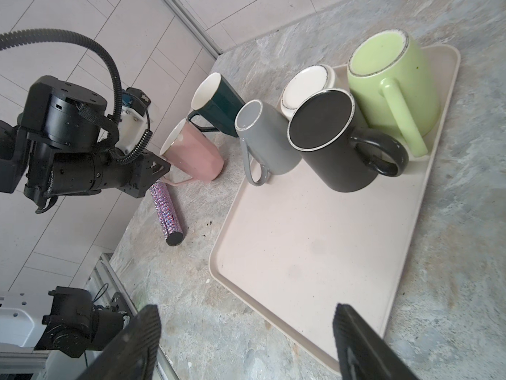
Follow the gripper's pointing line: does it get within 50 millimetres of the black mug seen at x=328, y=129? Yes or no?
no
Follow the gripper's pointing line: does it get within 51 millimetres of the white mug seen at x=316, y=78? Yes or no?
no
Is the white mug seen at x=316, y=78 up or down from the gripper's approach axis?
up
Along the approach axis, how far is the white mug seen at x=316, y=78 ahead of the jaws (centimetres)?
28.6 centimetres
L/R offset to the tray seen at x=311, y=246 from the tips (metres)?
right: 0.091 metres
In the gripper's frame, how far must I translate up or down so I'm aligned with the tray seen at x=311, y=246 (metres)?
down: 0.128 metres
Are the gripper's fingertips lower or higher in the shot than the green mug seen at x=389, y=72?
lower
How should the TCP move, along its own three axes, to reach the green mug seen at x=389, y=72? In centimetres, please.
right: 14.2 centimetres / up: 6.8 centimetres / forward: 18.8 centimetres
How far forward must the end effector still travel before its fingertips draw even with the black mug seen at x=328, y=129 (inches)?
7.4 inches
